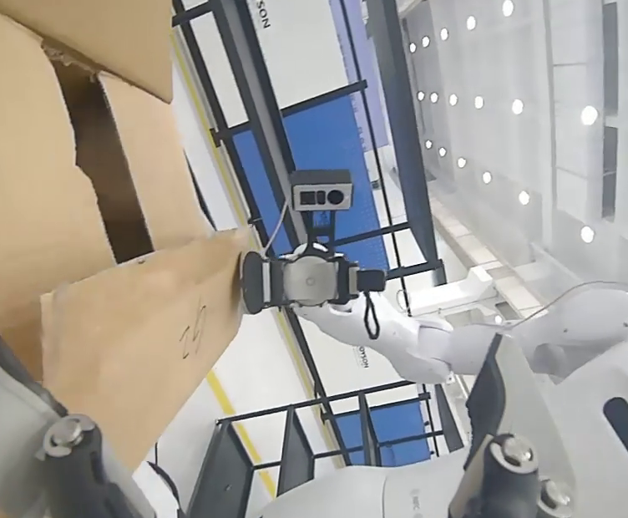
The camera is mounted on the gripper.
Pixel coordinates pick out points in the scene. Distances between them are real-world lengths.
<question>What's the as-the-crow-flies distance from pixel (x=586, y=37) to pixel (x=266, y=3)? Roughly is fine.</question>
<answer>approx. 137 inches</answer>
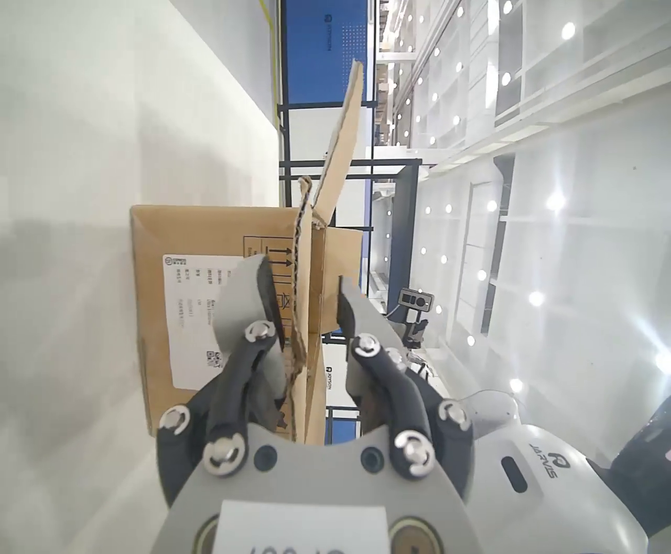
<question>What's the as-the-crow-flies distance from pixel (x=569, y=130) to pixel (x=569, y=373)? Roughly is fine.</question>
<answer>approx. 142 inches</answer>
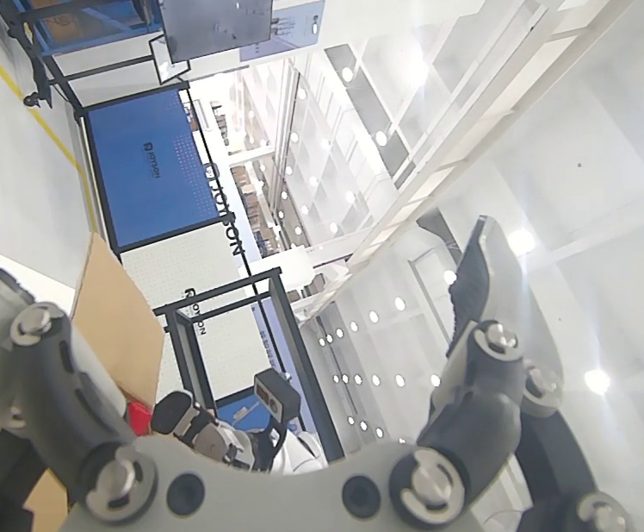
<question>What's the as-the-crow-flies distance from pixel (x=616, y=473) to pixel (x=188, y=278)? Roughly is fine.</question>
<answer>approx. 184 inches</answer>
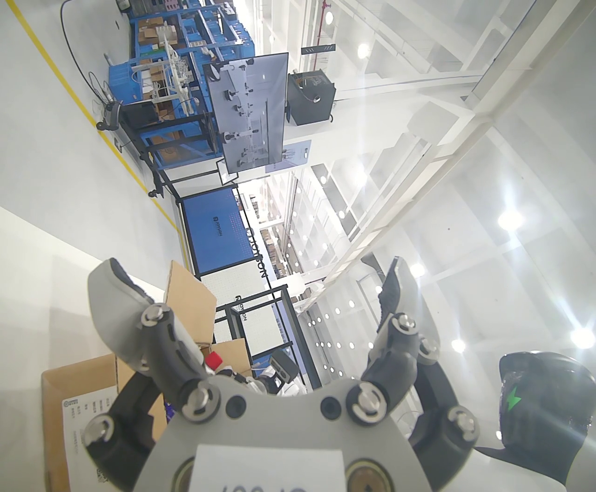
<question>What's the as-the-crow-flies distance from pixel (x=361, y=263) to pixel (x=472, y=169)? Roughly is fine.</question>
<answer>approx. 120 inches</answer>
